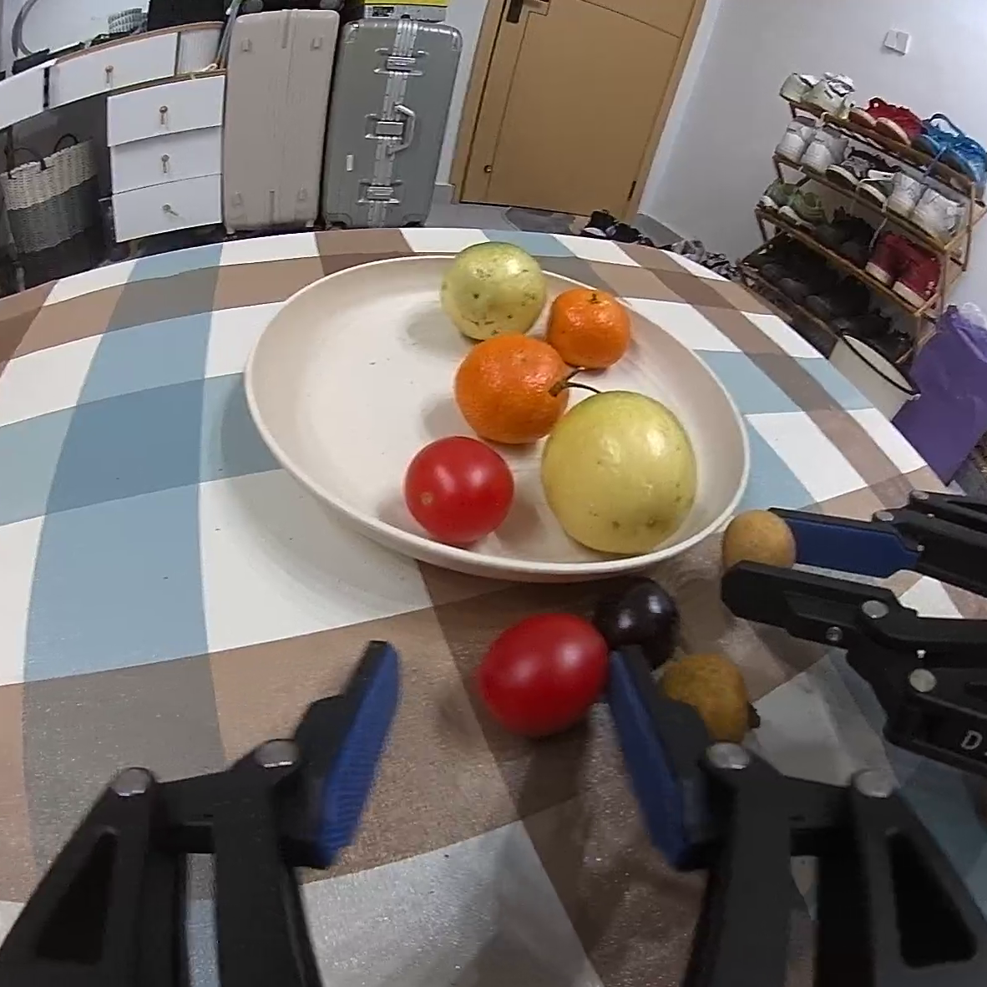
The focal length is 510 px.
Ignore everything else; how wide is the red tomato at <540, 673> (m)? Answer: 0.032 m
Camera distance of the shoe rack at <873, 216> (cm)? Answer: 102.2 cm
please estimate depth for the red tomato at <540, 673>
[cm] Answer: 11.0 cm
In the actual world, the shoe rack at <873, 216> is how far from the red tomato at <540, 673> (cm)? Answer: 170.9 cm
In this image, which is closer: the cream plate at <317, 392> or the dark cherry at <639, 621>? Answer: The dark cherry
